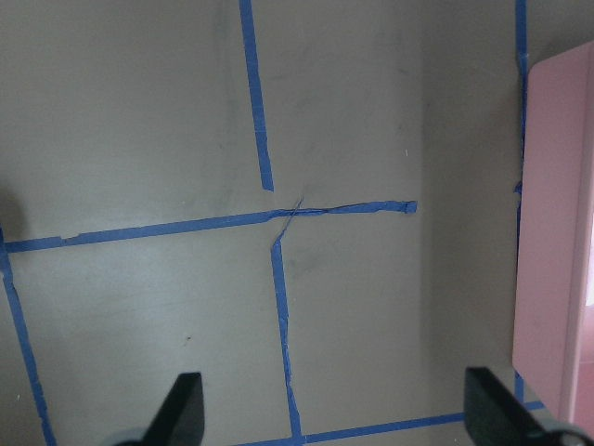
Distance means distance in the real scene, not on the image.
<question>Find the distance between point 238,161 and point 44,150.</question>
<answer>About 16.6 cm, straight-line.</answer>
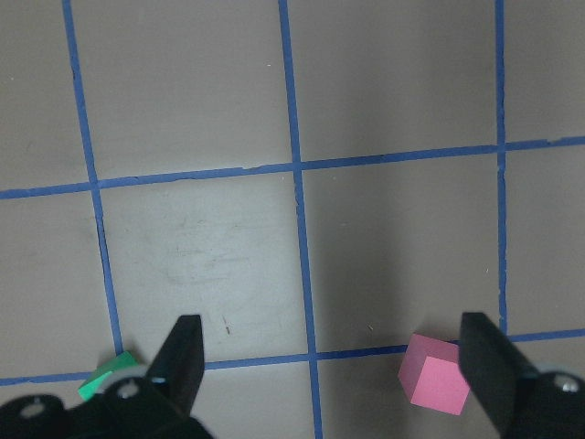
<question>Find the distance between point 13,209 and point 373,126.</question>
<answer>About 44.2 cm, straight-line.</answer>
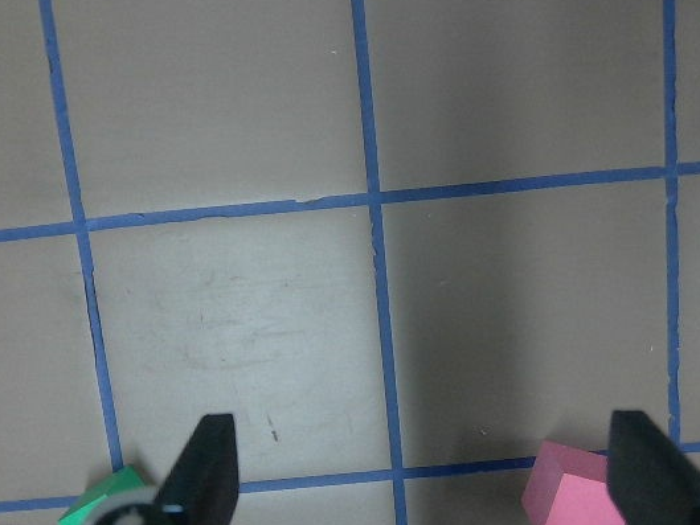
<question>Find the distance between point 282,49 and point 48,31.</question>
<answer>About 18.5 cm, straight-line.</answer>
